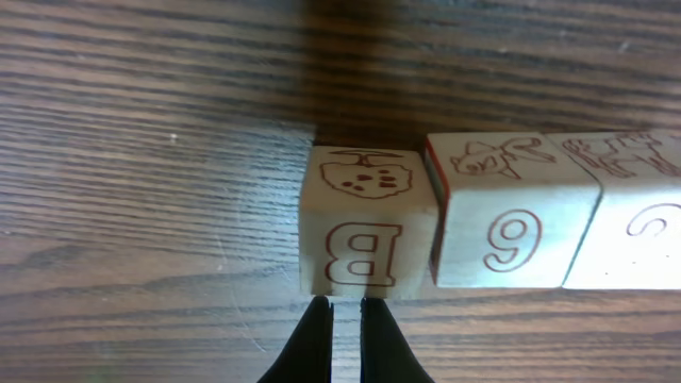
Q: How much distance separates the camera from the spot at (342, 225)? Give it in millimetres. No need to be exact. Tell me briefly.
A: The camera is 72mm from the spot at (342, 225).
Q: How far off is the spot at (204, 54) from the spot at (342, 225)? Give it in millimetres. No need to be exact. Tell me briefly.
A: About 55mm, straight-line.
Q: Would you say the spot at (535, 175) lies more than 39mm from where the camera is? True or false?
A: true
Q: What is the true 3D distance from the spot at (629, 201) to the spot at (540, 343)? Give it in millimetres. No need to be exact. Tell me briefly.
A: Roughly 96mm in a straight line.
